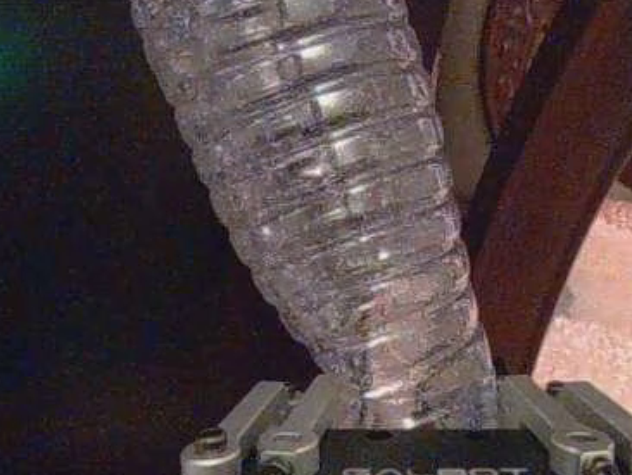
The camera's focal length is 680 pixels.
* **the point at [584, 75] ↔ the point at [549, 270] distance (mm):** 133
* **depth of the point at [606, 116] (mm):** 339
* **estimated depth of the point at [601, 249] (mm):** 1555
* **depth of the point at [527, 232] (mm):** 389
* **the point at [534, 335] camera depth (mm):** 435
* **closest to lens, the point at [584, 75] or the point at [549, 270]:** point at [584, 75]
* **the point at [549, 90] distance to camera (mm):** 330
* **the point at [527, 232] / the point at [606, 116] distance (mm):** 83
